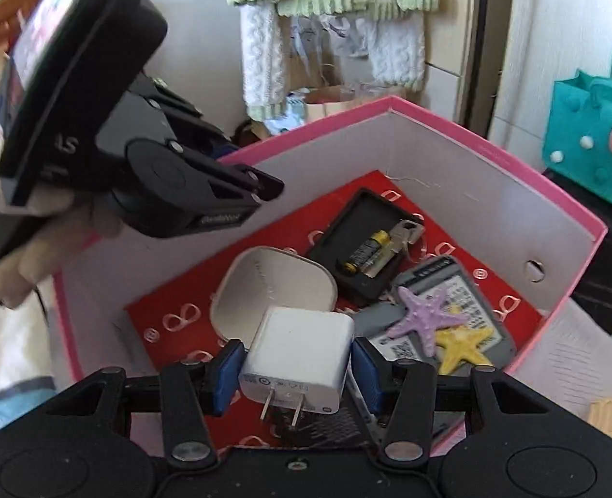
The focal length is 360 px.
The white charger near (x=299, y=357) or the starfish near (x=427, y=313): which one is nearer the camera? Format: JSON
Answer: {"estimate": "white charger"}
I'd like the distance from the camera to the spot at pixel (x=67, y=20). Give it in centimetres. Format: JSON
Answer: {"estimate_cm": 6.5}
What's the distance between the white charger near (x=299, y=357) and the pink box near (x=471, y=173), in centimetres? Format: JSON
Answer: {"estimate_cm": 20.8}
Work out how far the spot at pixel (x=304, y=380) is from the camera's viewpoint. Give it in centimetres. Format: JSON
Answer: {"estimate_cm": 12.1}
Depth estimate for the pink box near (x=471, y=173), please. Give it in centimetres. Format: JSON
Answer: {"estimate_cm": 25.7}
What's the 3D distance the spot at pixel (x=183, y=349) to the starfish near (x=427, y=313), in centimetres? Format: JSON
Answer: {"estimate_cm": 16.7}
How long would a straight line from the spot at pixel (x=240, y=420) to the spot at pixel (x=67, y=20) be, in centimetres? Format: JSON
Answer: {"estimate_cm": 21.4}
